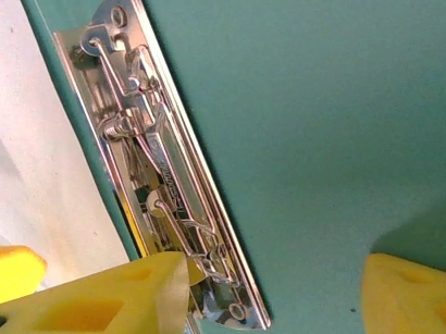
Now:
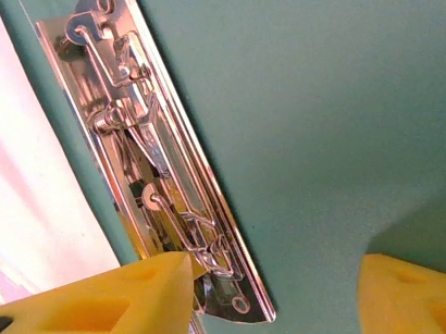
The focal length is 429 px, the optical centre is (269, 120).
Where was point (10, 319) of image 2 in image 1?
on the gripper
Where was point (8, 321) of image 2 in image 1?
on the gripper
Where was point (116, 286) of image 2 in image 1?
on the gripper
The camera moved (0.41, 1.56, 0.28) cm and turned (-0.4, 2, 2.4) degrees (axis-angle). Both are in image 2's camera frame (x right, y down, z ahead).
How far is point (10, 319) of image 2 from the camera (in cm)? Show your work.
Same point in image 1: it moves with the camera, so can't triangulate
Depth by eye ≈ 6.3 cm
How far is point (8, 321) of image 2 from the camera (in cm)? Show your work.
Same point in image 1: it moves with the camera, so can't triangulate
Depth by eye ≈ 6.2 cm
